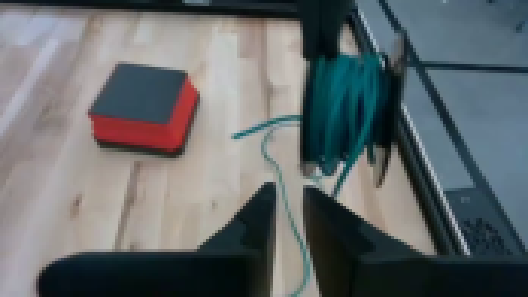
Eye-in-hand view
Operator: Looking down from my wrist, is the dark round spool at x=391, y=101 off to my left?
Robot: no
